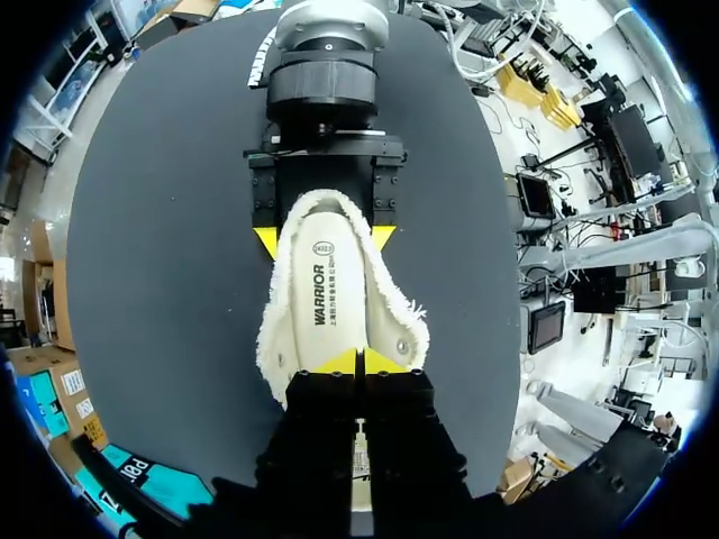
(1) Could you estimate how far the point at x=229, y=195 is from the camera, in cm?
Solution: 20.8 centimeters
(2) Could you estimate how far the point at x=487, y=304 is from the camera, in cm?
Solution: 25.3 centimeters
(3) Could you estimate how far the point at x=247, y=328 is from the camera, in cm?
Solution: 20.3 centimeters
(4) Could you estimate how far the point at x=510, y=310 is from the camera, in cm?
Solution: 26.0 centimeters
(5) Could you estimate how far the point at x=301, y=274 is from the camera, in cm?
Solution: 19.2 centimeters
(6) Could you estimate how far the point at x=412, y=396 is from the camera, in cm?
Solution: 6.7 centimeters
